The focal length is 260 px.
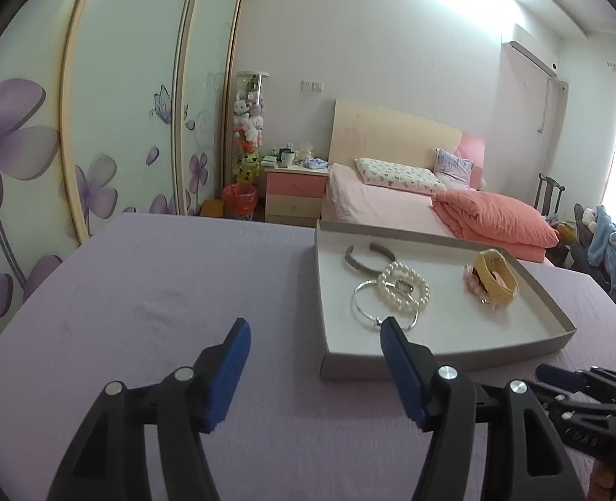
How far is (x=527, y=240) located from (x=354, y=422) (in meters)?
1.448

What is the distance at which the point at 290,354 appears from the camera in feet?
0.635

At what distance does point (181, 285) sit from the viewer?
24.7 cm

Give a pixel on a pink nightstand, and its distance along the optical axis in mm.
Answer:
(293, 191), 1898 mm

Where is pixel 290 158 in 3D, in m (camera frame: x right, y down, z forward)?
(-0.135, -0.700, 1.880)

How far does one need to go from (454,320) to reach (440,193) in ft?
4.776

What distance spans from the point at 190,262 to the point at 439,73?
249.1 centimetres

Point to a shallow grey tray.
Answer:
(443, 358)

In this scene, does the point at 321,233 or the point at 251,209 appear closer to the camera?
the point at 321,233

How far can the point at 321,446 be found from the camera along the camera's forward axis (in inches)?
5.07

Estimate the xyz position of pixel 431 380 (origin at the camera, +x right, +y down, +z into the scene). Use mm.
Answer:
(38, 40, 66)

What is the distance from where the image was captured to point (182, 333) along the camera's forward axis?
0.639 feet

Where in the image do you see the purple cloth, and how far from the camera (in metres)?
(158, 287), 0.238 metres

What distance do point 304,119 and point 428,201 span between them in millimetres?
1190

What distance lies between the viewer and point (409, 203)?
4.991 feet

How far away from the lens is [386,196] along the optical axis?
1.551 meters

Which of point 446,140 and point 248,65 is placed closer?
point 248,65

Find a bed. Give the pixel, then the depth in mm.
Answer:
(402,195), 1620 mm

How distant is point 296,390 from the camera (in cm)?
16.6

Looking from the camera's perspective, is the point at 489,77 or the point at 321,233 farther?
the point at 489,77

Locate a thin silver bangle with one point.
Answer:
[365, 306]

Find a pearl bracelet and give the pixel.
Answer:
[404, 291]

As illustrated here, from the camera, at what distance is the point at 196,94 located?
49.64 inches
